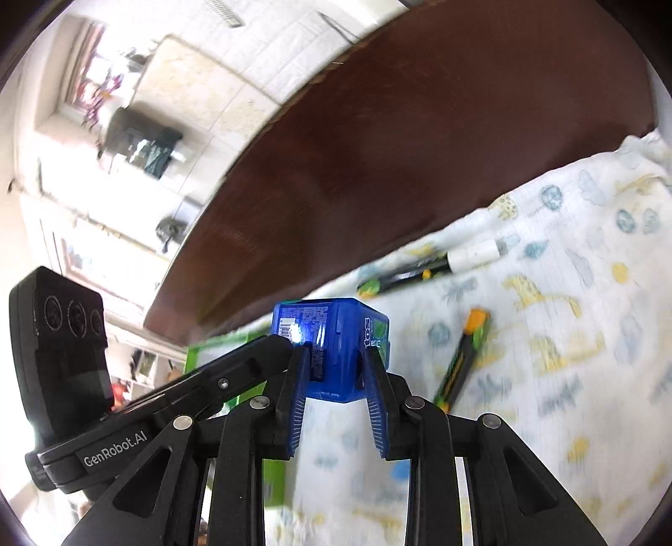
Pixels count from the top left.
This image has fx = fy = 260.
marker visible? Write 1 for yes and 0 for no.
1
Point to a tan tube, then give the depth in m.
Tan tube not found
